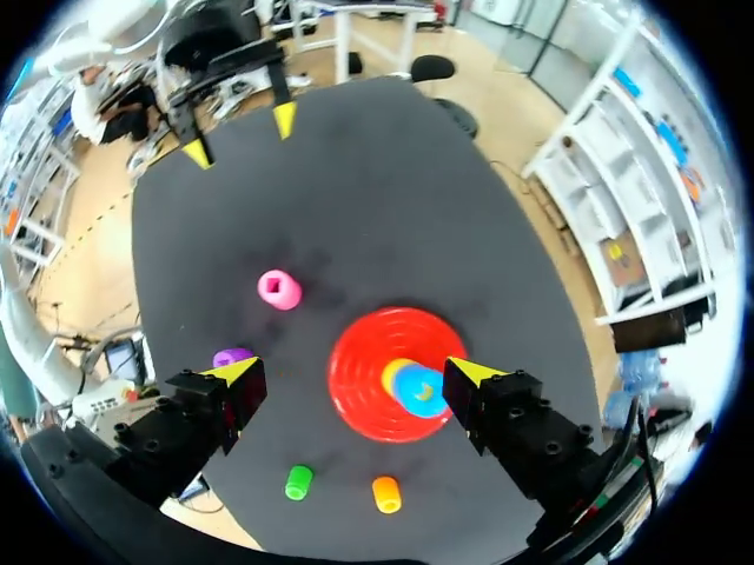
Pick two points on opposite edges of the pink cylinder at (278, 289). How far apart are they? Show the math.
Real size ~ 3.9 cm
Edge pixels: (270, 304), (289, 274)
Apparent size = sqrt((289 - 270)**2 + (304 - 274)**2) = 36 px
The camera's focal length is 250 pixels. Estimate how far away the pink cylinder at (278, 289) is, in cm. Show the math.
Depth = focal length * real size / apparent size = 250 * 3.9 / 36 = 27.1 cm
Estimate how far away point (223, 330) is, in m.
0.29
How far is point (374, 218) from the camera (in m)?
0.34
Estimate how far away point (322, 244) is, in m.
0.33
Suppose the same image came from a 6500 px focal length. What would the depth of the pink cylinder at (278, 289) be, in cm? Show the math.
Depth = focal length * real size / apparent size = 6500 * 3.9 / 36 = 704.2 cm
